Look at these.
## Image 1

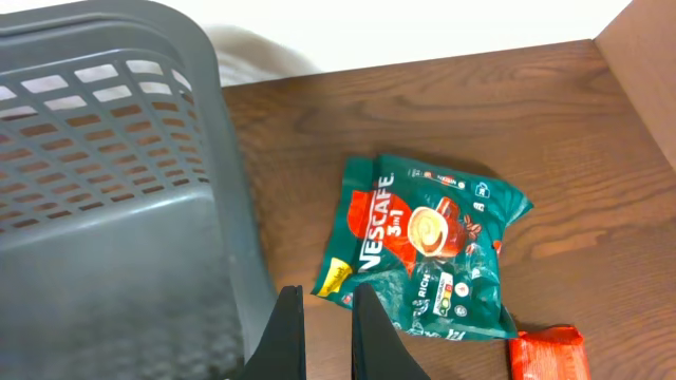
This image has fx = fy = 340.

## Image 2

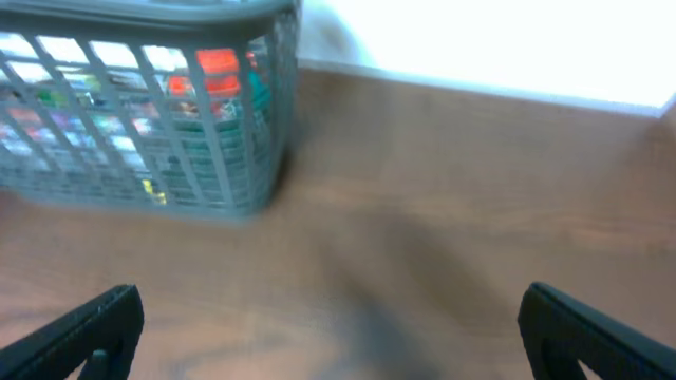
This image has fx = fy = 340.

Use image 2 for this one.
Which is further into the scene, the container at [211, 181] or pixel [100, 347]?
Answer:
My answer is the container at [211, 181].
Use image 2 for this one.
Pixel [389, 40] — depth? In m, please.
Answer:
0.637 metres, roughly.
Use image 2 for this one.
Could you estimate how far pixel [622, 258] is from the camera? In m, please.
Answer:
Somewhere near 0.439 metres.
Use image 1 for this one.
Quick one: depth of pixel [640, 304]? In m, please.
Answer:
It's 0.445 metres away.
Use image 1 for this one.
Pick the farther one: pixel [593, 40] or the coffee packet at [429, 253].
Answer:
pixel [593, 40]
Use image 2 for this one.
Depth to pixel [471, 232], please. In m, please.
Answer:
About 0.450 metres.
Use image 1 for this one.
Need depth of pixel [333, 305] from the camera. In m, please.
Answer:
0.429 metres or so.
